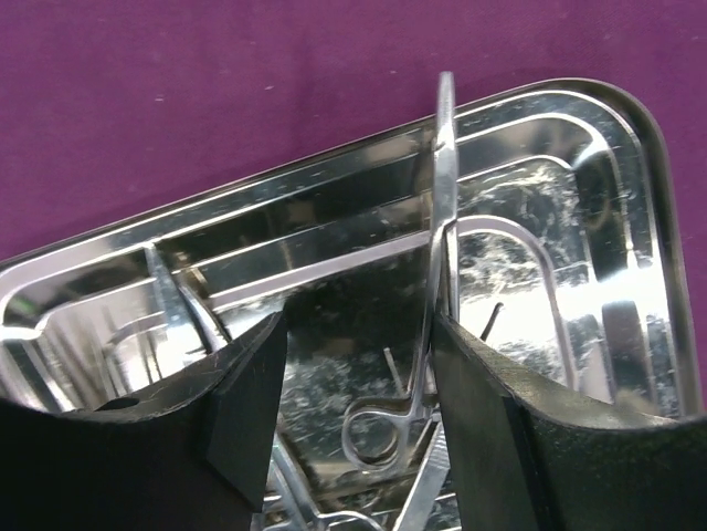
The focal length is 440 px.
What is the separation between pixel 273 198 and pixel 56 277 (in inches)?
3.26

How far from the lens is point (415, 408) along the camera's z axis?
0.530 feet

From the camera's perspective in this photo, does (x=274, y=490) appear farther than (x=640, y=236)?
Yes

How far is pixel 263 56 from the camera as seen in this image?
5.28 inches

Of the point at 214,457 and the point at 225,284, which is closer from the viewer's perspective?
the point at 214,457

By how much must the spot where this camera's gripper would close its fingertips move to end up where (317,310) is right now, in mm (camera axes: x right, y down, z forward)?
(-14, -5, 3)

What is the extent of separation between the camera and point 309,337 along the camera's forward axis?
0.510ft

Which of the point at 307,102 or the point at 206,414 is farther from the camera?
the point at 307,102

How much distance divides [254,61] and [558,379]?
0.150 metres

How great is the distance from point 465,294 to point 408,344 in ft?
0.088

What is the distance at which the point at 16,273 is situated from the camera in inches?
5.89

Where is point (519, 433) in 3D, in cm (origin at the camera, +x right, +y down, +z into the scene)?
(2.4, 2.5, 6.7)

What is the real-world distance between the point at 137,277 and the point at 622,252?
166 mm

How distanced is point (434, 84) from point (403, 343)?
8.6 cm

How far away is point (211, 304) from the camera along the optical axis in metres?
0.153

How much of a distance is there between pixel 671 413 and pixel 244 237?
16.5cm

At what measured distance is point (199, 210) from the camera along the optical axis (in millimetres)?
142

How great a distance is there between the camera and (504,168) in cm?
13.9

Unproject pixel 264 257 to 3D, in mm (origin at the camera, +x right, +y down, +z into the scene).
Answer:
(-33, -5, 148)

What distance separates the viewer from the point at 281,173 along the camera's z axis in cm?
13.9

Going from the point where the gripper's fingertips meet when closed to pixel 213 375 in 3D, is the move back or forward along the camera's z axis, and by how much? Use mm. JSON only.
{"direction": "back", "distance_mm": 59}

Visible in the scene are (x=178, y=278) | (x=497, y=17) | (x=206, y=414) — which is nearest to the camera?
(x=206, y=414)

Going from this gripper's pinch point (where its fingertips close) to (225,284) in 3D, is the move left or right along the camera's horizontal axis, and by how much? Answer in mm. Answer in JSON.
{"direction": "left", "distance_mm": 46}

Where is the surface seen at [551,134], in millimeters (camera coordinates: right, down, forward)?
(59, -43, 134)

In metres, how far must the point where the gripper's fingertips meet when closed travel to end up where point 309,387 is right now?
0.032

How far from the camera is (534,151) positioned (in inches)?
5.36

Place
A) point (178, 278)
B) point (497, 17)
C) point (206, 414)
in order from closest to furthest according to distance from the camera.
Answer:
point (206, 414) → point (497, 17) → point (178, 278)
